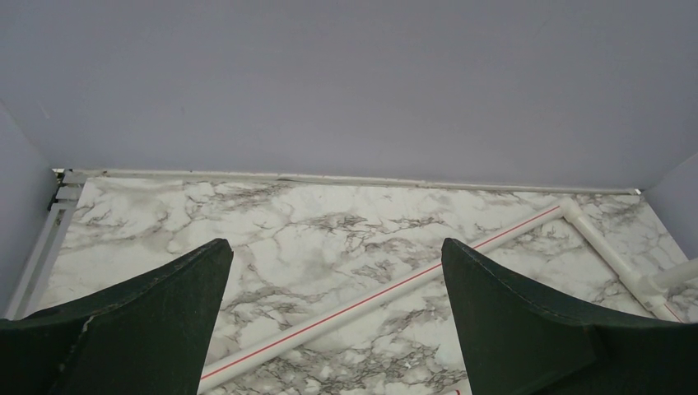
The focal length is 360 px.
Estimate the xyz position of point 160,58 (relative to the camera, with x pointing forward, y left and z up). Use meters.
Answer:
(0.427, 0.233, 0.173)

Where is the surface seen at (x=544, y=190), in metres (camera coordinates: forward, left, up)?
(0.738, -0.402, 0.023)

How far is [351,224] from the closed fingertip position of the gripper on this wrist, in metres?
0.446

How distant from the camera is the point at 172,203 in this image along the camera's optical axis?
548 mm

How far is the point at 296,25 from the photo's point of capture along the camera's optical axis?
1.340 ft

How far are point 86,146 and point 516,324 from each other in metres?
0.633

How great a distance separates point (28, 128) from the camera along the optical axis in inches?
19.31

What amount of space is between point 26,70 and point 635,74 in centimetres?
81.6

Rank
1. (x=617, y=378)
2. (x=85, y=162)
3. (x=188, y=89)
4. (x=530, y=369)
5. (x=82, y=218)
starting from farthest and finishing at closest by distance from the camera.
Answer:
(x=85, y=162) > (x=82, y=218) > (x=188, y=89) > (x=530, y=369) > (x=617, y=378)

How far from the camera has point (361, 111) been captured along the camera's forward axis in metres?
0.529

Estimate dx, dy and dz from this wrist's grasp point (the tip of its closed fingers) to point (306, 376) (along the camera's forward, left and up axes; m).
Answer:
(0.298, 0.050, -0.202)

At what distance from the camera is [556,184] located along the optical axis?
750 millimetres

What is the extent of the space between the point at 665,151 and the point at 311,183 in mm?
697

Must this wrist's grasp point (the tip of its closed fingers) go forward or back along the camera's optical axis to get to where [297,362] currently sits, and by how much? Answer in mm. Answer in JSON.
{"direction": "forward", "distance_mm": 305}

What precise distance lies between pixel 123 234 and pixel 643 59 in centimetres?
78.0

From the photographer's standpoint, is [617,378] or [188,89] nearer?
[617,378]

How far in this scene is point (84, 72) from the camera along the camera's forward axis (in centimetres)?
43.2

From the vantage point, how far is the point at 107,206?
1.719 ft

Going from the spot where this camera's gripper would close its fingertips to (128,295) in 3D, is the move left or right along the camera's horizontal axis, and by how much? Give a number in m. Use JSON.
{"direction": "left", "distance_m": 0.047}

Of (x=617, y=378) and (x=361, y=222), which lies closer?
(x=617, y=378)

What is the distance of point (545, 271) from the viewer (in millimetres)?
620

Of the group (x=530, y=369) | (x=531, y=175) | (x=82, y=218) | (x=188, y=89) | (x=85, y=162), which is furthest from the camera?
(x=531, y=175)

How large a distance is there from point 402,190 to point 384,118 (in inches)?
6.41

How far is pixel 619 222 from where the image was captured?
2.408 feet

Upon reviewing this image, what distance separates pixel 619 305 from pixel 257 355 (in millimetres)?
608

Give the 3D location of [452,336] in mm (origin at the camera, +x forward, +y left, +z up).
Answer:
(518, -146, -198)

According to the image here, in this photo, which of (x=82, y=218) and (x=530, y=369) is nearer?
(x=530, y=369)
